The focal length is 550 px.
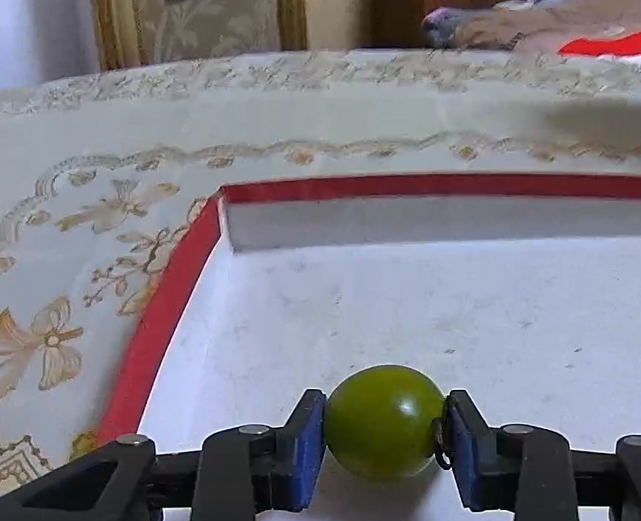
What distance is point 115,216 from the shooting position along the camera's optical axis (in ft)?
1.015

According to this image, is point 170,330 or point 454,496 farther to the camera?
point 170,330

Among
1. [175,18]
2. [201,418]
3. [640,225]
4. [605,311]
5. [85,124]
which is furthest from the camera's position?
[175,18]

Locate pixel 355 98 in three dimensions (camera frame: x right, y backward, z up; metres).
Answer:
(0.027, -0.446, 0.134)

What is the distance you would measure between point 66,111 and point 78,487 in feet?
1.613

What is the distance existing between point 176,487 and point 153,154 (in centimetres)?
32.2

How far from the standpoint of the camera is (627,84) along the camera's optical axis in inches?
19.04

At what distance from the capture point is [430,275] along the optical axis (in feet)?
0.792

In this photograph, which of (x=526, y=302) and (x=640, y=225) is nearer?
(x=526, y=302)

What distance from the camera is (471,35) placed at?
1001mm

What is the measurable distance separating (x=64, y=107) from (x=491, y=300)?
1.513 feet

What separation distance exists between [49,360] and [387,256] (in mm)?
158

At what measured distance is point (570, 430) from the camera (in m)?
0.168

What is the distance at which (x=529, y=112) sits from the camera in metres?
0.409

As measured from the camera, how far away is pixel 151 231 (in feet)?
0.961

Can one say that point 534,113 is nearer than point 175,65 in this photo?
Yes

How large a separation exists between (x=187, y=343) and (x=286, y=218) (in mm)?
80

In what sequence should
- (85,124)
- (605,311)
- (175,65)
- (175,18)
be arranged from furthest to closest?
(175,18) > (175,65) > (85,124) > (605,311)

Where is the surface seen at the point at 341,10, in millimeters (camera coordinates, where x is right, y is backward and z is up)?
(35, -1101, 531)

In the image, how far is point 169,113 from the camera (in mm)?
448

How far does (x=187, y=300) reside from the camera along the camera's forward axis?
21.0cm

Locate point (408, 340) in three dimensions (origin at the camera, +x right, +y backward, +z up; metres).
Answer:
(0.034, -0.210, -0.031)

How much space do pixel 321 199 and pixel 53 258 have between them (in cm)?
15.1
